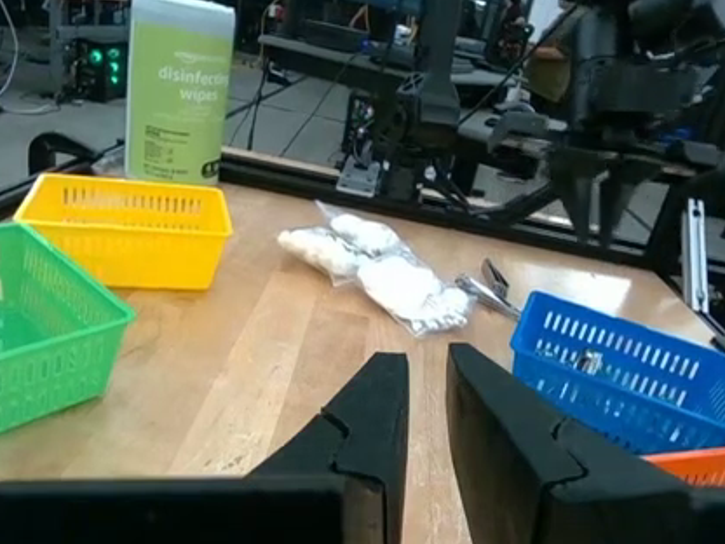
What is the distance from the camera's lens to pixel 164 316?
1.417 feet

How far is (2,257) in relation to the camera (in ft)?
1.26

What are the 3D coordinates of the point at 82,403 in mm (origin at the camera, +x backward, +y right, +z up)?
(-331, -163, -77)

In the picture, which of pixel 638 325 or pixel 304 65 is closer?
pixel 638 325

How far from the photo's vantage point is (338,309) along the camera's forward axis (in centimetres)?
49.4

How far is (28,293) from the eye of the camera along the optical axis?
1.286 feet

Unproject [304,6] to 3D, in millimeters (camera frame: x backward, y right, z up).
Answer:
(-1237, -129, 587)

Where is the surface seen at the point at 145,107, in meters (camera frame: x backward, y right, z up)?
(-0.624, -0.240, 0.182)

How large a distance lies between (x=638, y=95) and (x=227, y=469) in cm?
37.1

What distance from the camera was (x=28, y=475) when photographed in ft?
0.92

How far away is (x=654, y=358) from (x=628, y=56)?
0.784 feet

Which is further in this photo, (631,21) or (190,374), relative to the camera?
(631,21)

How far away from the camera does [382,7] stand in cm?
121.3

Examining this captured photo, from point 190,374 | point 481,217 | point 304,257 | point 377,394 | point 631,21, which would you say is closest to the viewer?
point 377,394

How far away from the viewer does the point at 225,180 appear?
745mm

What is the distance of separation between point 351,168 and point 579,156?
1.484 feet

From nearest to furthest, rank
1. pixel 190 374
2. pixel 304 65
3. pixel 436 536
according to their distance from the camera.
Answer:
1. pixel 436 536
2. pixel 190 374
3. pixel 304 65

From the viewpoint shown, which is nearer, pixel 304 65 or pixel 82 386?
pixel 82 386

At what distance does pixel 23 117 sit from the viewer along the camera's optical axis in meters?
3.25

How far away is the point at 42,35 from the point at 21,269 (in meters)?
4.01

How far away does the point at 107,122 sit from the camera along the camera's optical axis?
137.42 inches

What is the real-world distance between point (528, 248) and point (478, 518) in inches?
26.53

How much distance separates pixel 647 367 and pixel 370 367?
0.41 m
